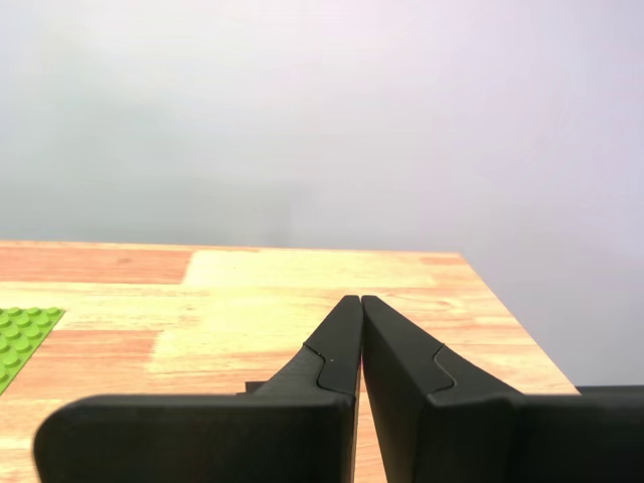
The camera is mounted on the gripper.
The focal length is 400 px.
- the point at (400,200) z-depth: 42.5in
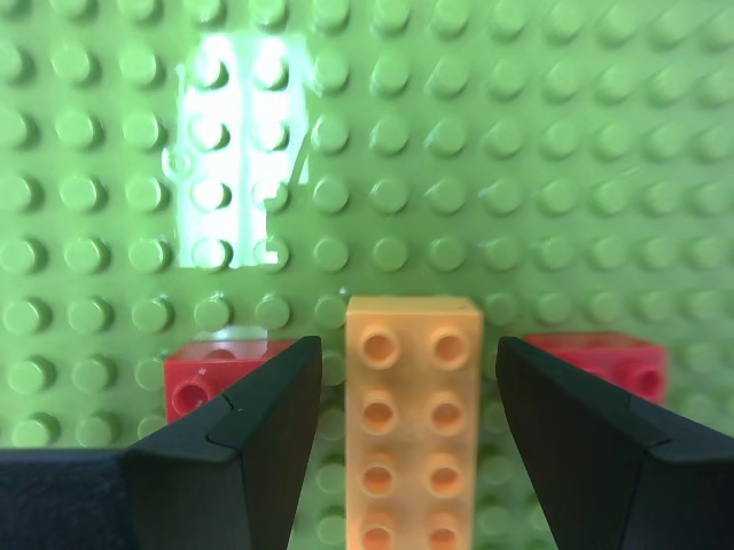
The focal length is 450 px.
- the point at (680,197) z-depth: 5.3in
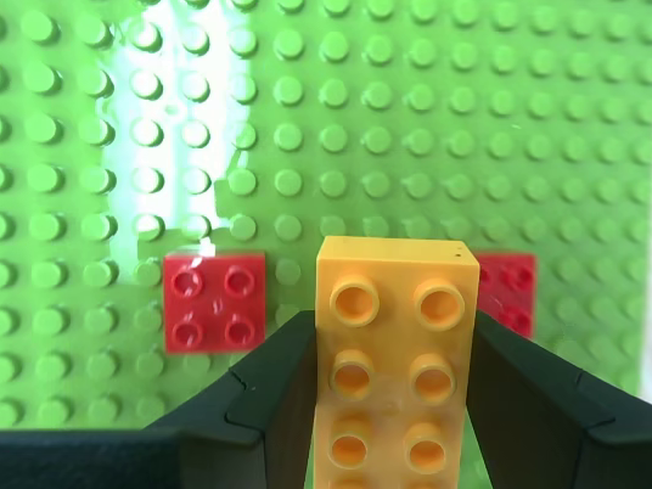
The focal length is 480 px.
- the point at (638,128) z-depth: 7.5in
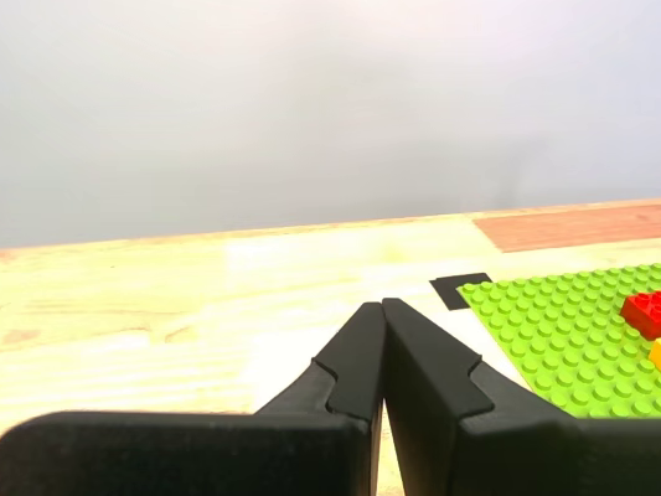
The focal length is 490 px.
- the point at (259,125) z-depth: 38.6in
